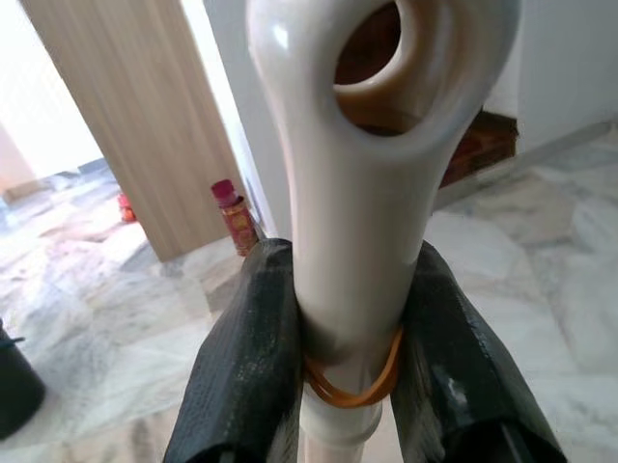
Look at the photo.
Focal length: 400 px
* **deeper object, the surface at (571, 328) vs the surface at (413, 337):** the surface at (571, 328)
